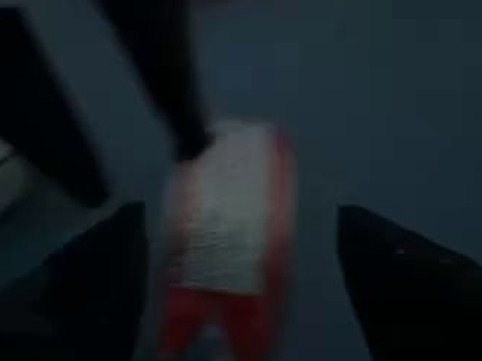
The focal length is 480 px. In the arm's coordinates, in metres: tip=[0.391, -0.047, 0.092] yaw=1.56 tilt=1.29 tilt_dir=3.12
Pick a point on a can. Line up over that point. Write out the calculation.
Can: pixel (227, 238)
Going straight down, the gripper lands at: (247, 281)
Gap right in the picture ≈ -0.005 m
Gap up in the picture ≈ 0.009 m
Picture right, in the arm's axes = (cos(yaw), sin(yaw)) = (cos(1.56), sin(1.56)) = (0.011, 1.000)
Picture up, in the arm's axes = (-sin(yaw), cos(yaw)) = (-1.000, 0.011)
Move = gap right · picture right + gap up · picture up = -0.005 · (0.011, 1.000) + 0.009 · (-1.000, 0.011) = (-0.009, -0.005) m
Goal = tip + move = (0.391, -0.047) + (-0.009, -0.005) = (0.382, -0.052) m
Distance to move = √((-0.009)² + (-0.005)²) = 0.010 m
Lined up to begin with (within 0.02 m)? 0.010 < 0.02, so yes
